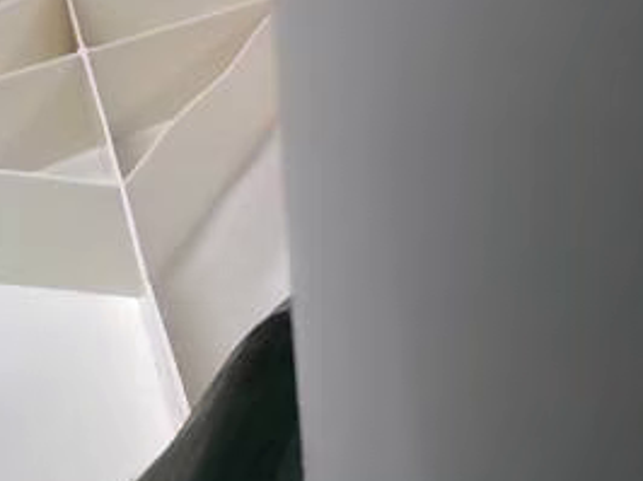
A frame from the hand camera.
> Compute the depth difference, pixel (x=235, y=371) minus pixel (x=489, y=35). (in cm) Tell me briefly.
3.0 centimeters farther.
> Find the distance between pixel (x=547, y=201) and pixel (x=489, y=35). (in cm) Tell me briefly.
~0.9 centimeters
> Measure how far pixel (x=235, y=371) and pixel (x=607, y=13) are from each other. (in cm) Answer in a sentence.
That's roughly 4.3 centimeters.
